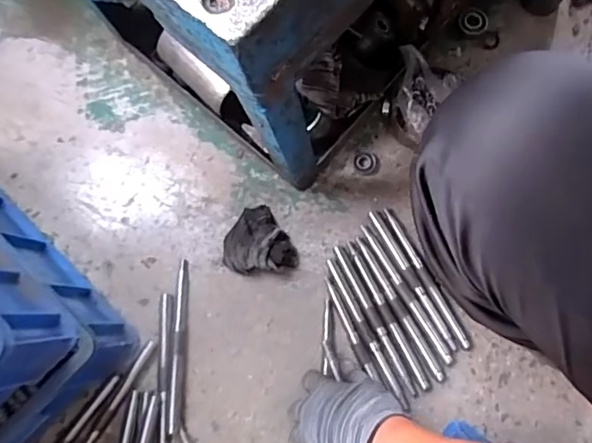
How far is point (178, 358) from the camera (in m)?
0.712
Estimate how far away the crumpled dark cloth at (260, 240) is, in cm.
74.2
